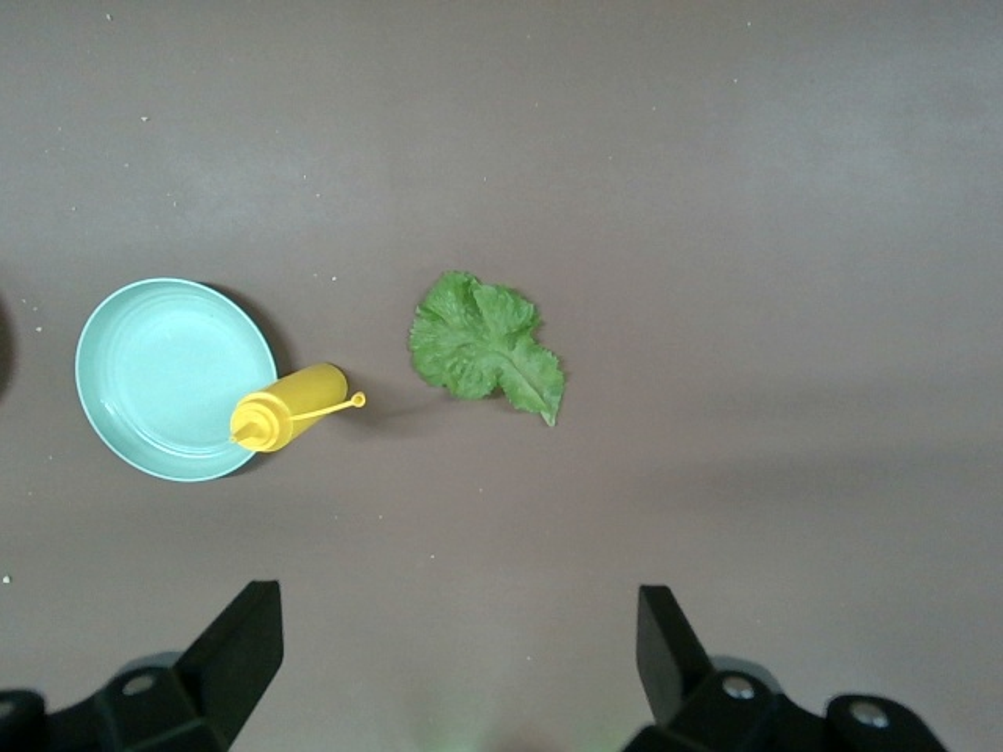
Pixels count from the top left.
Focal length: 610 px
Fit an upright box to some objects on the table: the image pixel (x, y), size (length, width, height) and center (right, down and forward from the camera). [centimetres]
- green lettuce leaf: [472, 339], [15.2, 10.7, 2.6], [-0.7, -2.8, 56.4] cm

